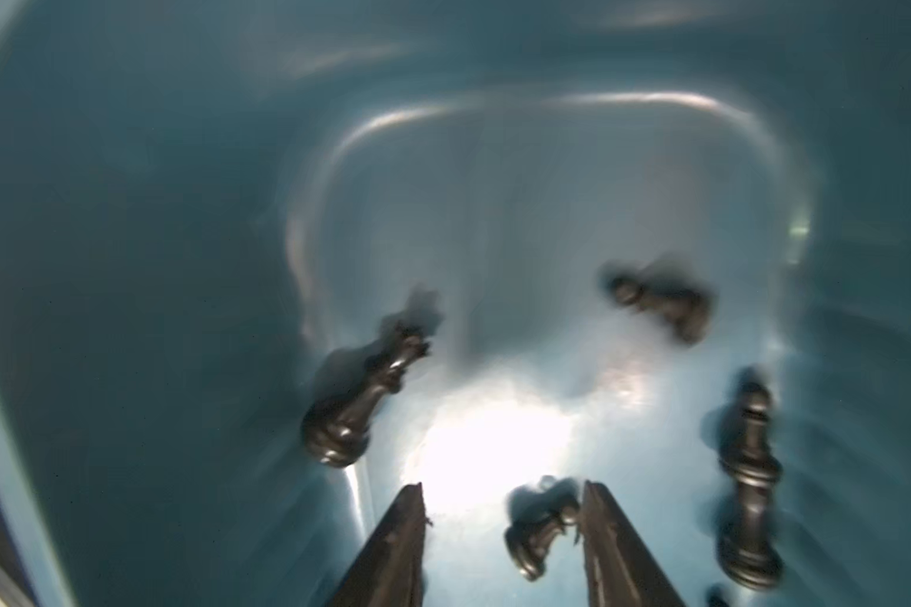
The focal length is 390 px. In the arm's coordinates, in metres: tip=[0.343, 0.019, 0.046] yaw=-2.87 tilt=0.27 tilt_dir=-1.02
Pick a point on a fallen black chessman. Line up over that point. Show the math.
Fallen black chessman: at (538, 537)
Spot straight below the gripper: (504, 431)
Error right in the picture ≈ 0.011 m
Error up in the picture ≈ -0.032 m
Picture right, in the arm's axes = (cos(yaw), sin(yaw)) = (cos(-2.87), sin(-2.87)) = (-0.963, -0.268)
Picture up, in the arm's axes = (-sin(yaw), cos(yaw)) = (0.268, -0.963)
Move = error right × picture right + error up × picture up = 0.011 × (-0.963, -0.268) + (-0.032) × (0.268, -0.963) = (-0.019, 0.028) m
New position = tip + move = (0.343, 0.019) + (-0.019, 0.028) = (0.324, 0.047) m
Distance to move = √((-0.019)² + 0.028²) = 0.034 m
Lined up to begin with (within 0.02 m)? 0.034 ≥ 0.02, so no
